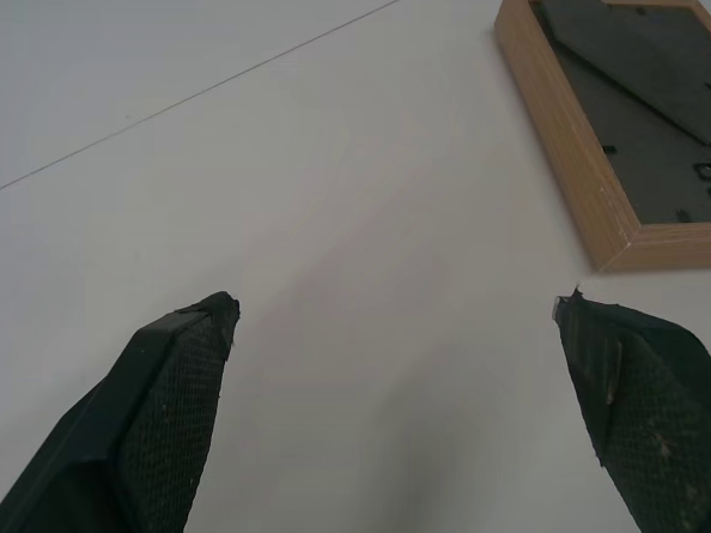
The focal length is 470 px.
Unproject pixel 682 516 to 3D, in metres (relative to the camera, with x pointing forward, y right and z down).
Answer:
(0.061, 0.043, 0.033)

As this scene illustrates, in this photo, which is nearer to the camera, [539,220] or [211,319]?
[211,319]

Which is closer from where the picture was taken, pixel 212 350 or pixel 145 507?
pixel 145 507

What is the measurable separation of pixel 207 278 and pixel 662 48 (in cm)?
24.4

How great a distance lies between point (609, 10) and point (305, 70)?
16.0cm

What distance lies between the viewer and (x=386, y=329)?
0.167 m

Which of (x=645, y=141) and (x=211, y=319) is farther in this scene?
(x=645, y=141)

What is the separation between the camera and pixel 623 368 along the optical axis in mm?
74

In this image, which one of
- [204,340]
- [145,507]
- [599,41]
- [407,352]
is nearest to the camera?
[145,507]

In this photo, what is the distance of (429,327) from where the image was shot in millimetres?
169

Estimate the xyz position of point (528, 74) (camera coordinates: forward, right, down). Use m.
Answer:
(0.233, 0.085, -0.095)

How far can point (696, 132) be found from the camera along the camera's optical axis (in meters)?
0.205

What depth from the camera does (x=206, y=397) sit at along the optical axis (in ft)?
0.276

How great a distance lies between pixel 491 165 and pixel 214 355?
0.166 meters

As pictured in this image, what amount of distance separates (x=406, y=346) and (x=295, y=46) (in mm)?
171

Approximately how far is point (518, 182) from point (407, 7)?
0.431ft

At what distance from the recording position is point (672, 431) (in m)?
0.063

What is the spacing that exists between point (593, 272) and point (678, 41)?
0.473 ft

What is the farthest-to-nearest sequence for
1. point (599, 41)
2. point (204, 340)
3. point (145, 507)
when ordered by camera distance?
point (599, 41)
point (204, 340)
point (145, 507)

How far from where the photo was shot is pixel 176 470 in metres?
0.069

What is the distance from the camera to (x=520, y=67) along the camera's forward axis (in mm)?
240

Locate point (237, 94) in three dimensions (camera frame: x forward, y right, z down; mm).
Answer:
(223, -56, -81)

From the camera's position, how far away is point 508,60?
0.838 feet
